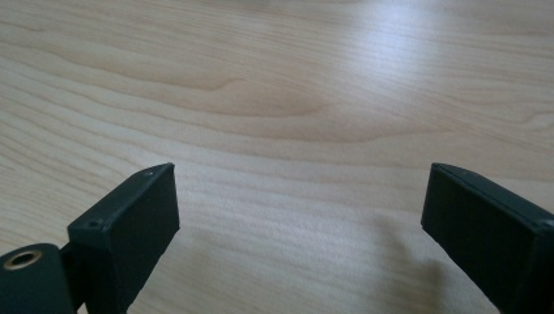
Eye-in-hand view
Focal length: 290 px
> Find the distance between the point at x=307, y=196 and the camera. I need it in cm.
11.8 cm
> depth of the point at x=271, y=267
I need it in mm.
104 mm
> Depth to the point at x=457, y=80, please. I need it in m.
0.152 m
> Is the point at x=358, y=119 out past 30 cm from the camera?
No
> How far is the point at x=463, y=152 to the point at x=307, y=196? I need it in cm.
7.5 cm
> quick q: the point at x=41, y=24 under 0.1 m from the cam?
No
